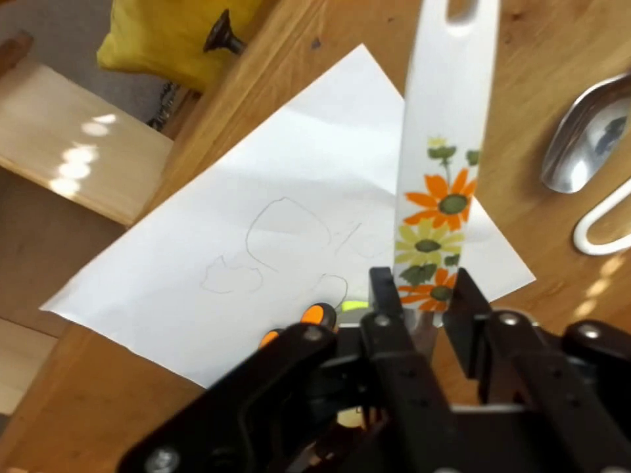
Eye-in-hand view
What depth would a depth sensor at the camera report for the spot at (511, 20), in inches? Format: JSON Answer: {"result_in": 9.0}
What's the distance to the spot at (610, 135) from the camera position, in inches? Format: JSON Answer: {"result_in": 10.4}
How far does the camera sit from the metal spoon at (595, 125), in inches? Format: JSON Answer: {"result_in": 10.3}
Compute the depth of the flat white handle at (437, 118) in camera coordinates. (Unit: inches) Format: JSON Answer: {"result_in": 4.7}
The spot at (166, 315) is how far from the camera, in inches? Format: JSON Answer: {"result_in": 14.6}
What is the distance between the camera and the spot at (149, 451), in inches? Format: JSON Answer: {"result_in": 3.3}
